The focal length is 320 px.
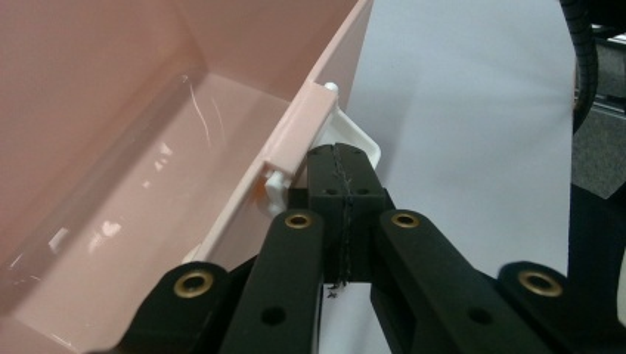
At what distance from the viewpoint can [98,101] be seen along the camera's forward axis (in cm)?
21.2

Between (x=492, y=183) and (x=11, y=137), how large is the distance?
300mm

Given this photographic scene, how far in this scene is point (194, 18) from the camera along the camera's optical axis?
23.5cm

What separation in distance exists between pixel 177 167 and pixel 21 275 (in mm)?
109

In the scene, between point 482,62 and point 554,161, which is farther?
point 482,62

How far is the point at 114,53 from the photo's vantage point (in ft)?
0.696

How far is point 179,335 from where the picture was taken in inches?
2.00

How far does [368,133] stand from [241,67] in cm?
11.5

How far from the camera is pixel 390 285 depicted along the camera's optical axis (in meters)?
0.073

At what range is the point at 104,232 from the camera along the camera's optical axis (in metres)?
0.206

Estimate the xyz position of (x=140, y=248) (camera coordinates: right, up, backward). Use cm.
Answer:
(-10.9, -4.5, -20.2)

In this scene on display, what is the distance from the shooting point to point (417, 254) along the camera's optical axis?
0.213 feet

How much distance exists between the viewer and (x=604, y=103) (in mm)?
1020

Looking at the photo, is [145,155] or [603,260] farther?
[603,260]

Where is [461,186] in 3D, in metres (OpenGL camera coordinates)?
(0.106, -0.007, -0.228)

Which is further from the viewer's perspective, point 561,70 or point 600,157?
point 600,157

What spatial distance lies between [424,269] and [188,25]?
25.3 cm
